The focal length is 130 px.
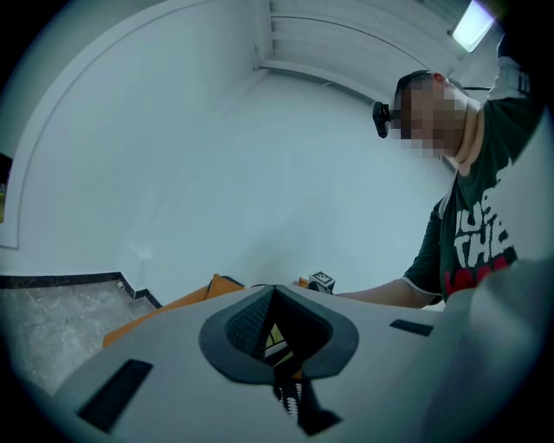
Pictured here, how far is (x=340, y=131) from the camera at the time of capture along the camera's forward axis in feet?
2.92

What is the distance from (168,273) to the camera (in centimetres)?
77.4

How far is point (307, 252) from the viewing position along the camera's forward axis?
0.78 metres

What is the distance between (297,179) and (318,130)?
0.49 m

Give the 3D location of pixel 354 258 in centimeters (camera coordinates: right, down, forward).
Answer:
(51.8, 25.0, 76.3)

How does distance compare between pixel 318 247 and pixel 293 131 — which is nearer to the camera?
pixel 318 247

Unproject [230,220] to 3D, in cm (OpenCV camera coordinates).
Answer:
(-29.1, 0.0, 82.2)

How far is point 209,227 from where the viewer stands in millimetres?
819

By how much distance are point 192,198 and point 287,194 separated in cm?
68.0

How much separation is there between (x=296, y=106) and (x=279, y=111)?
0.552 feet

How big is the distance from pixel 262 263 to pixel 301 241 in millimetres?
274

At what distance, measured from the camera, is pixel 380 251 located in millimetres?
760

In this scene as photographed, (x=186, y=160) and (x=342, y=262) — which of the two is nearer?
(x=342, y=262)

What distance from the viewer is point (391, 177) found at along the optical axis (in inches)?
32.48

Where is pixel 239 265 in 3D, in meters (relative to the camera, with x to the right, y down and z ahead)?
(-0.226, 0.282, 0.778)

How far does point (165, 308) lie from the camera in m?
0.37

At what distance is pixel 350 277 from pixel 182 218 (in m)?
1.23

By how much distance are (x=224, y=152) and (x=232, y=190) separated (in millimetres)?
328

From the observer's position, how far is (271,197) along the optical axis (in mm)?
837

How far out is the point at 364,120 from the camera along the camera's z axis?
0.90 metres

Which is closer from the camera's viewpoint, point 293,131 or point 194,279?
point 194,279
